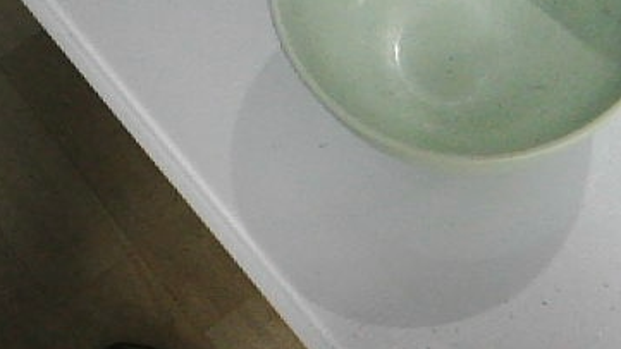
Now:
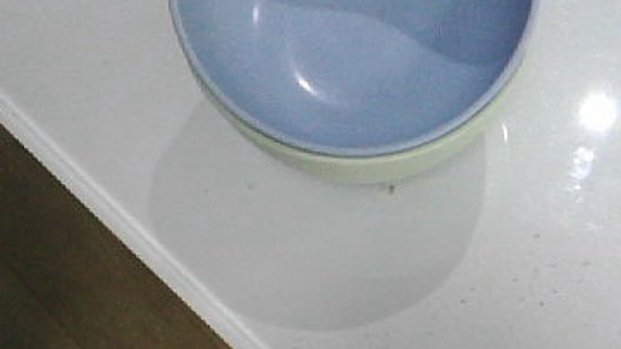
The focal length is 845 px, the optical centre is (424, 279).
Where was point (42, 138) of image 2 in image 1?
[101, 69]
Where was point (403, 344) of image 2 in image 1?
[477, 346]
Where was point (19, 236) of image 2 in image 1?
[70, 112]
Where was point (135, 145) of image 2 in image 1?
[202, 87]
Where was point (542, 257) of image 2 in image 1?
out of view
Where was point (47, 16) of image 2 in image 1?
out of view
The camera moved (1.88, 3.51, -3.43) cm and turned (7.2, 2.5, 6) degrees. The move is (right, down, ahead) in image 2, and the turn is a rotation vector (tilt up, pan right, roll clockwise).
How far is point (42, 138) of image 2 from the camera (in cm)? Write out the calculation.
Match in image 1: (101, 69)
Lens distortion: small
Without the rotation = (101, 69) rotated by (-7.2, -2.5, -6) degrees = (50, 212)
Shift in y = 212 - 138 = 74 px
Pixels from centre = 212 - 279 = -67 px
Depth = (focal length · move down - pixels from centre · move ahead) / shift = (845 · 3.51 - (-67) · (-3.43)) / 74 = (2965.95 - 229.81) / 74 = 2736.14 / 74 = 37.0 cm
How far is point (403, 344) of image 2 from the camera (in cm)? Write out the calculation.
Match in image 1: (477, 346)
Lens distortion: small
Without the rotation = (477, 346) rotated by (-7.2, -2.5, -6) degrees = (453, 450)
Shift in y = 450 - 344 = 106 px
Pixels from centre = 450 - 279 = 171 px
Depth = (focal length · move down - pixels from centre · move ahead) / shift = (845 · 3.51 - 171 · (-3.43)) / 106 = (2965.95 - (-586.53)) / 106 = 3552.48 / 106 = 33.5 cm
